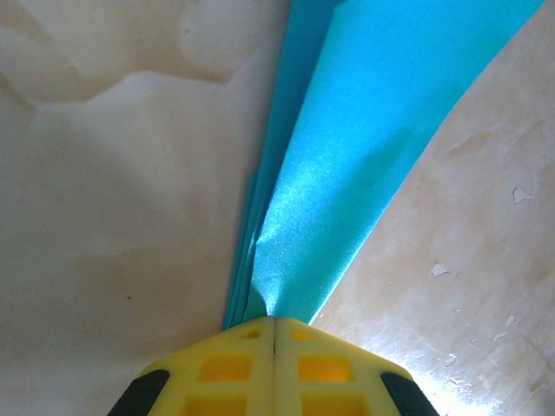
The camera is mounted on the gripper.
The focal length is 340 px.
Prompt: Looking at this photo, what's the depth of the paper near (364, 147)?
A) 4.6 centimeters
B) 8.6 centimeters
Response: B) 8.6 centimeters

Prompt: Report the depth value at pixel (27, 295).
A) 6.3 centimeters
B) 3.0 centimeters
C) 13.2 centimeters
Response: A) 6.3 centimeters

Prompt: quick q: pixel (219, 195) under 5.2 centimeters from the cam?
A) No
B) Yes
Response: A) No

